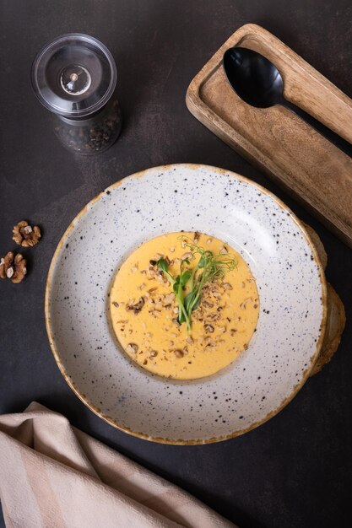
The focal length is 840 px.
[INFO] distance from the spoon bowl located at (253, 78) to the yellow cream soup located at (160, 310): 0.24 metres
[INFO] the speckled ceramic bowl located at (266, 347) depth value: 0.79 metres
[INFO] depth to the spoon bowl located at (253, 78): 0.81 metres
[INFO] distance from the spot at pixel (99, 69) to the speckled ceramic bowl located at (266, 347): 0.30 metres
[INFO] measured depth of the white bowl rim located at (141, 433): 0.76 metres
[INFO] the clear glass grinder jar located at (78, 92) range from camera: 0.76 metres
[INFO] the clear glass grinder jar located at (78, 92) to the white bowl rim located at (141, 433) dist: 0.31 metres
